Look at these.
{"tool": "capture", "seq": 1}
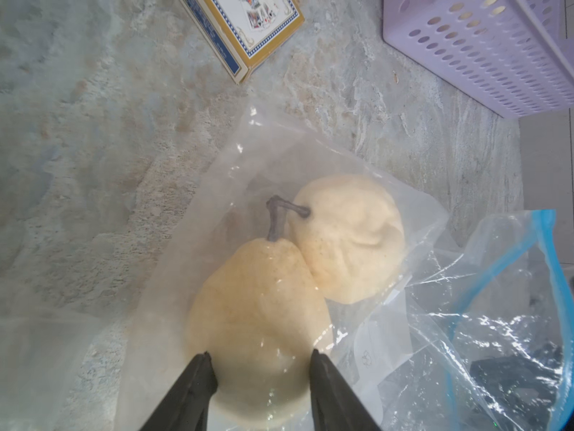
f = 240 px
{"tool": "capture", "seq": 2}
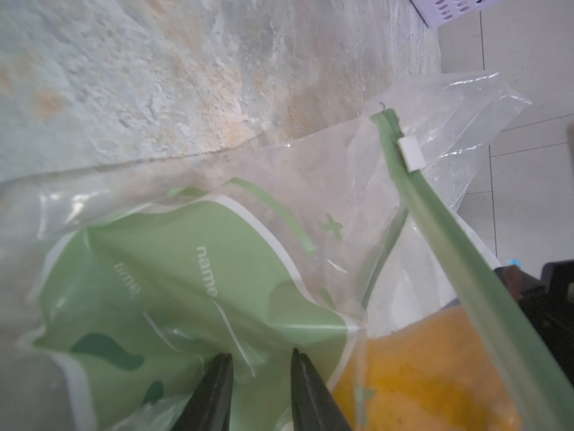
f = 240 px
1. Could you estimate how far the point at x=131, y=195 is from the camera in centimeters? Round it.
7
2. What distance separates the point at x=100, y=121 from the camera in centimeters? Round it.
7
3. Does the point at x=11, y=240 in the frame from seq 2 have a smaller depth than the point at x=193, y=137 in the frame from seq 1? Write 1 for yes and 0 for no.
1
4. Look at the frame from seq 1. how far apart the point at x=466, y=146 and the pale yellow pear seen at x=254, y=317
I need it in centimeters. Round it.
37
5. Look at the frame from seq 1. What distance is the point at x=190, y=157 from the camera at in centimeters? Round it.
14
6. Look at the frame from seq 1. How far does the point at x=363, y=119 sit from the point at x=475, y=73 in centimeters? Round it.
16
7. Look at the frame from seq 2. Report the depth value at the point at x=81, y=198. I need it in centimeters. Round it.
6
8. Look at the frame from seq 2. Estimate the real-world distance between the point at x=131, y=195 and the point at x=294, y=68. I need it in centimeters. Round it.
11
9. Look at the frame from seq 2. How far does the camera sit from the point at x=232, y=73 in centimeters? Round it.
11
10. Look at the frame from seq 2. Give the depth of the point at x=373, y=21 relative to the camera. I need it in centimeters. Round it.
22
